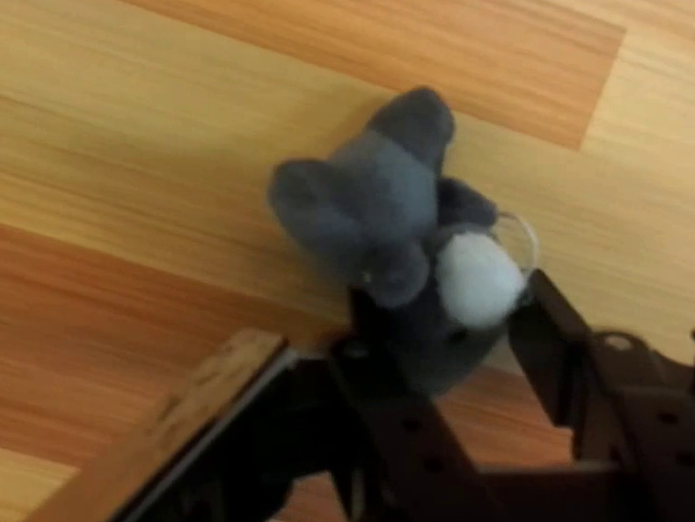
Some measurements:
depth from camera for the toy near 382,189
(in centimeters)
13.3

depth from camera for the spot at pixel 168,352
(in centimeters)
17.3

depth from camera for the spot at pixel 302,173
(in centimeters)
13.5

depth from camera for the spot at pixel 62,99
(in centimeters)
15.7

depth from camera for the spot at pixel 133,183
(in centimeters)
16.2

